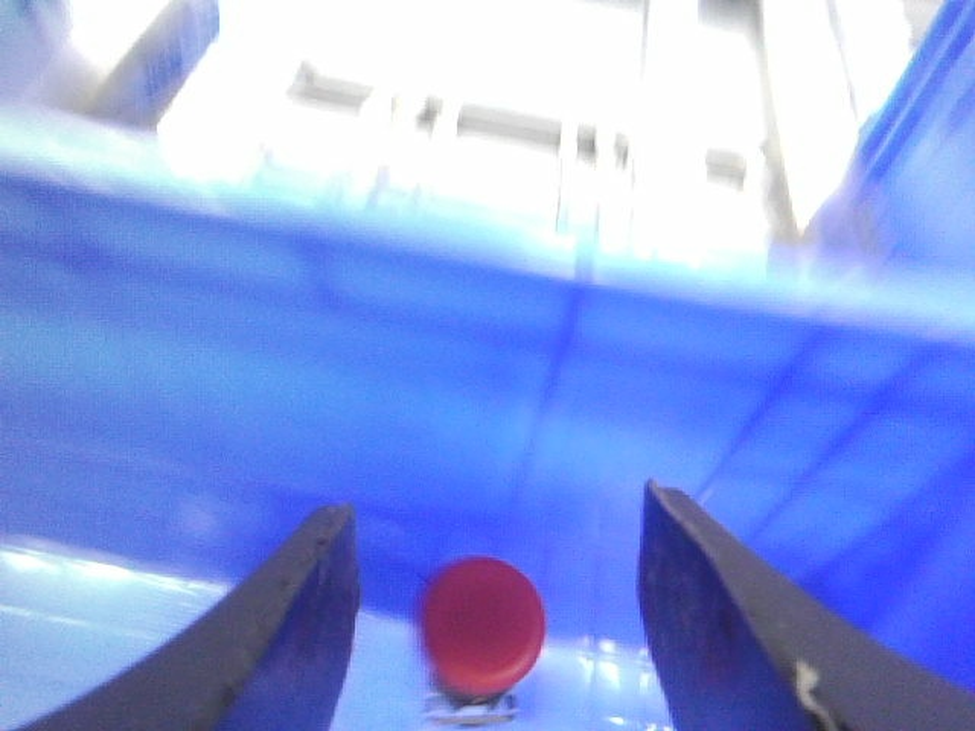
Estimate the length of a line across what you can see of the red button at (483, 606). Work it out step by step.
Real size ~ 4.8 cm
Edge pixels: (483, 558), (483, 695)
Size in pixels = 695 - 558 = 137 px
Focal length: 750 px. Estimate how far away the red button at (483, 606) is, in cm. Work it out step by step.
Depth = focal length * real size / size in pixels = 750 * 4.8 / 137 = 26.3 cm
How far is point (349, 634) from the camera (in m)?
0.11
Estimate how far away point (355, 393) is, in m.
0.22
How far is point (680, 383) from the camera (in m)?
0.21
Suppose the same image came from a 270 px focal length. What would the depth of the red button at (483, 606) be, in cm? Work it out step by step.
Depth = focal length * real size / size in pixels = 270 * 4.8 / 137 = 9.5 cm
